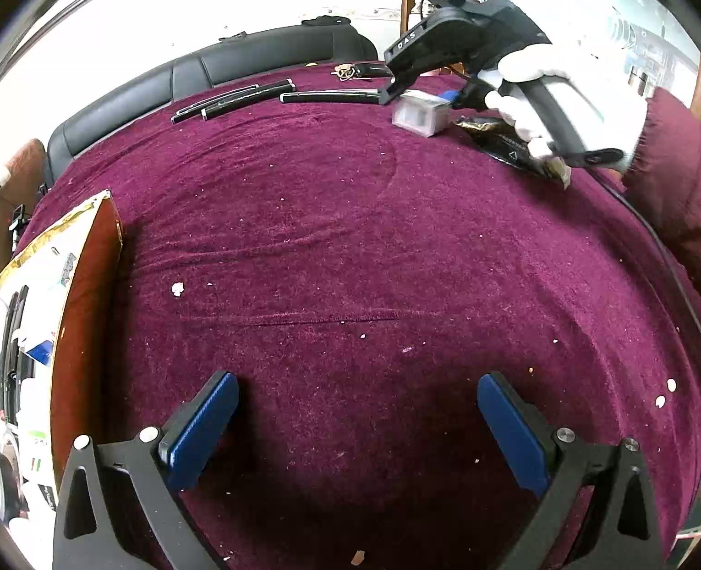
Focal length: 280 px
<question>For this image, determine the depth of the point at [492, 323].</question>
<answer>About 12.7 cm.</answer>
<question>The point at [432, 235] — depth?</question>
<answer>About 16.2 cm.</answer>
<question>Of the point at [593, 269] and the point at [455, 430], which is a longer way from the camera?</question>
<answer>The point at [593, 269].</answer>
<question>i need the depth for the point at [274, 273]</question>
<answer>About 14.7 cm.</answer>
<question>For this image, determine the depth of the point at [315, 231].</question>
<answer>About 16.5 cm.</answer>
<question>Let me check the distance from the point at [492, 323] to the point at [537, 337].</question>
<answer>About 2.8 cm.</answer>
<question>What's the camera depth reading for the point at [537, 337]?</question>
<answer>About 12.1 cm.</answer>
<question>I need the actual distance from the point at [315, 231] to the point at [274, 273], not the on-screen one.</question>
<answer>About 3.7 cm.</answer>
